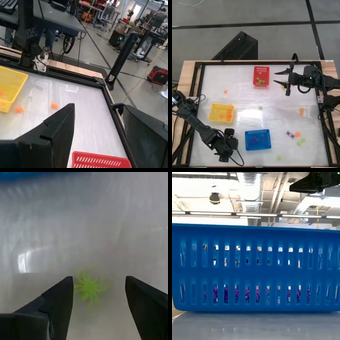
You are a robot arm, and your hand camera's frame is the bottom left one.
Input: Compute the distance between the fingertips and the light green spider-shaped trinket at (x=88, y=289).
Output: 10 mm.
